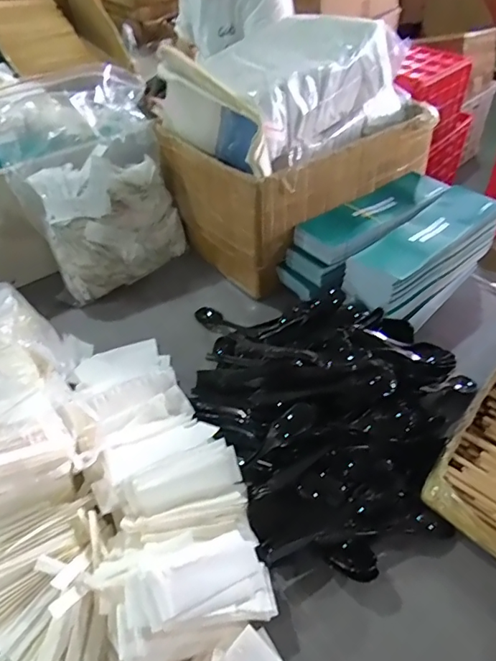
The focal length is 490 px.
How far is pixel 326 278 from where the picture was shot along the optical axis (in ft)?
2.38

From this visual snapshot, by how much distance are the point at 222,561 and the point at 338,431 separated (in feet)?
0.61

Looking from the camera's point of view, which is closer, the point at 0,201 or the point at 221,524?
the point at 221,524

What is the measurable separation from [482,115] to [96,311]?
2229mm

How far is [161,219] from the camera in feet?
2.81

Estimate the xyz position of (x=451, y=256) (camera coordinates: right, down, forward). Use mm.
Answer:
(311, -112, 746)

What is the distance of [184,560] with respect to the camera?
1.438ft

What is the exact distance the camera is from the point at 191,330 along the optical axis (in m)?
0.77

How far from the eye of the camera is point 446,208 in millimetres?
780

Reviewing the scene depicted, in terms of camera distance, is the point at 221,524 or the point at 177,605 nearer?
the point at 177,605

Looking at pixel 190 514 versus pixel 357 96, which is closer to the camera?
pixel 190 514

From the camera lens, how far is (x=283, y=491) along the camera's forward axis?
1.757 feet

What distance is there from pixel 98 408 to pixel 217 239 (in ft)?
1.18

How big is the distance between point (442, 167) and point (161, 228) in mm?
1649

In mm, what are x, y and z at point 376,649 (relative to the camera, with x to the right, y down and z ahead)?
(117, 289, 446)

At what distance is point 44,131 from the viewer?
78.0 centimetres

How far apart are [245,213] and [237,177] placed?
0.05 meters

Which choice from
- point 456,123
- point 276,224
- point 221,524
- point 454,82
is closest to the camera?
point 221,524

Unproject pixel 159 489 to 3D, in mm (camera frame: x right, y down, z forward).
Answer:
(-91, 163, 502)

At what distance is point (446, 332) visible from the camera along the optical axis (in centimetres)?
77.2

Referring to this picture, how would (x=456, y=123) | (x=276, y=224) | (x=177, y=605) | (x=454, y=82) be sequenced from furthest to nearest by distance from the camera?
(x=456, y=123) > (x=454, y=82) > (x=276, y=224) > (x=177, y=605)

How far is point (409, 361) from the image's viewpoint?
604mm

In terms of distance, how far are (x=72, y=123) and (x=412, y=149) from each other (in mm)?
568
